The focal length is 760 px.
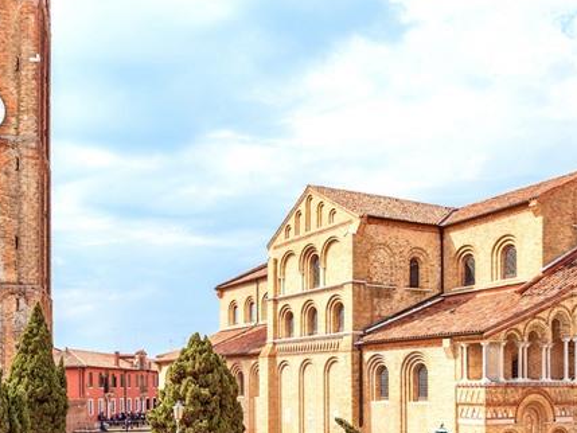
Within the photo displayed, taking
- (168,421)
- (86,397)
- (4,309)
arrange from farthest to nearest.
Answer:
(86,397) → (4,309) → (168,421)

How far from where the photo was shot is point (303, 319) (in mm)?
36062

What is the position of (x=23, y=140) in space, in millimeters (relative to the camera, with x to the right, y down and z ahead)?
(-15781, -4524, 44536)

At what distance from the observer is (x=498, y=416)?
85.2 ft

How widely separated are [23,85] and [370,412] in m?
28.3

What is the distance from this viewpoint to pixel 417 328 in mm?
29549

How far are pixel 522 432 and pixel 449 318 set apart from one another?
4.84m

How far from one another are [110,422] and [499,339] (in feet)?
166

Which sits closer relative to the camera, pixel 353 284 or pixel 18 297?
pixel 353 284

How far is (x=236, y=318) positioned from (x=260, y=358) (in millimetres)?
12330

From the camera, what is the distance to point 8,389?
1023 inches

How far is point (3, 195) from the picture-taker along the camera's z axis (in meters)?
44.1

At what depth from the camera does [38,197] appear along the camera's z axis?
4443 cm

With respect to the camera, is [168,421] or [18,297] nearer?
[168,421]

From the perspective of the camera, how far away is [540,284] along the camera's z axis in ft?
95.7

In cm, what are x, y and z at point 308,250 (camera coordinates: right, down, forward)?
(93, 163, 3609)

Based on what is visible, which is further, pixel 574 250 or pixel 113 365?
pixel 113 365

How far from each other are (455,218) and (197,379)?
15.0 metres

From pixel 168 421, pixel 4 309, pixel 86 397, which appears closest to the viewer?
pixel 168 421

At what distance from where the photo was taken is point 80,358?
72.5 meters

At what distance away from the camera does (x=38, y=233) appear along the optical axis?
4437cm

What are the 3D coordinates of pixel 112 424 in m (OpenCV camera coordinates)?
(-16.04, 18.92, 68.25)

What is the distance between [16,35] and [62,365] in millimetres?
21271
